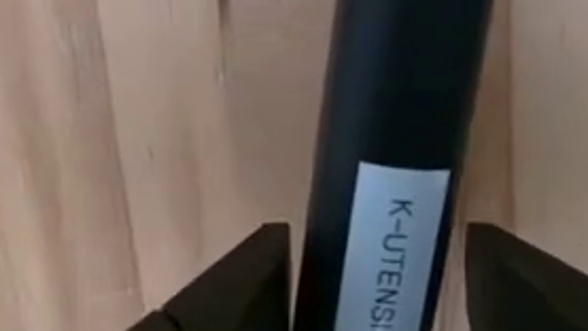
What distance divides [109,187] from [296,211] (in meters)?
0.035

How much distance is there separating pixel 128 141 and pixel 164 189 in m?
0.011

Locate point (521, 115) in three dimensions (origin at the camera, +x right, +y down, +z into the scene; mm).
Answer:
(38, -8, 113)

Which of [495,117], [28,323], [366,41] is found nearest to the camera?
[366,41]

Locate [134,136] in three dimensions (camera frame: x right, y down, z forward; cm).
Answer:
(-2.9, -0.5, 12.5)

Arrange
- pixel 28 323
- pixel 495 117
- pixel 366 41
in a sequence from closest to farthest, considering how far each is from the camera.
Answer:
pixel 366 41
pixel 495 117
pixel 28 323

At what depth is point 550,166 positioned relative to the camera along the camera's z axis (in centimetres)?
11.4

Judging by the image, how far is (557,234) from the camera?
11.7 centimetres

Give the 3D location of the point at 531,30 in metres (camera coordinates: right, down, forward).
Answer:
(0.038, -0.022, 0.109)

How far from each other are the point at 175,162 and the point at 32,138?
0.090 ft

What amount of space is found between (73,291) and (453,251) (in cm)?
7.3

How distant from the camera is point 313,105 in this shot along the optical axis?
0.387ft

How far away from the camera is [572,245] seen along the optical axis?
117 mm

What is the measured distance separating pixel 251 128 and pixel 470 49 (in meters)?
0.048

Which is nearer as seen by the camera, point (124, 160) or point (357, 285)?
point (357, 285)

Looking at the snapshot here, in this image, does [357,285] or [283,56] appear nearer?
[357,285]

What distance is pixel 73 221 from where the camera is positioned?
13.2cm

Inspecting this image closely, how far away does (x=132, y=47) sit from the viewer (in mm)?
120

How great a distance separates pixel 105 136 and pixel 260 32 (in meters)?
0.035

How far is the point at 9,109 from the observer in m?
0.127

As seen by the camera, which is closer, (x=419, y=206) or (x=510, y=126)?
(x=419, y=206)

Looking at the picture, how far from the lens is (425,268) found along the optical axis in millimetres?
90

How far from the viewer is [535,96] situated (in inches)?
4.39
